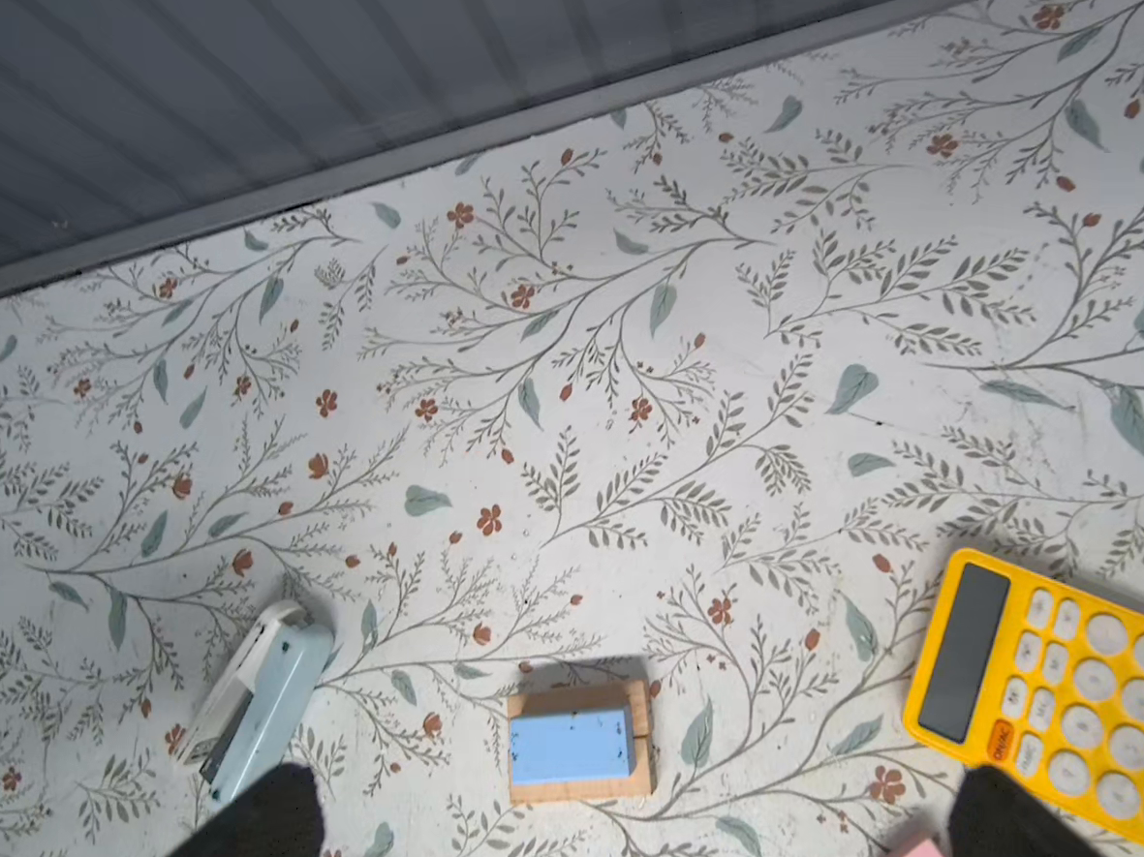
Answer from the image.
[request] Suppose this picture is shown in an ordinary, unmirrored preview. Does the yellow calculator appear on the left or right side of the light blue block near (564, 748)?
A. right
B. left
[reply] A
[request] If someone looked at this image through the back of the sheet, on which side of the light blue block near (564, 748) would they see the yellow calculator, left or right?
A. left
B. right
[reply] A
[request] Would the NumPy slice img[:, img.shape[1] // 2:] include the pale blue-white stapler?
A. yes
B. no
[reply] B
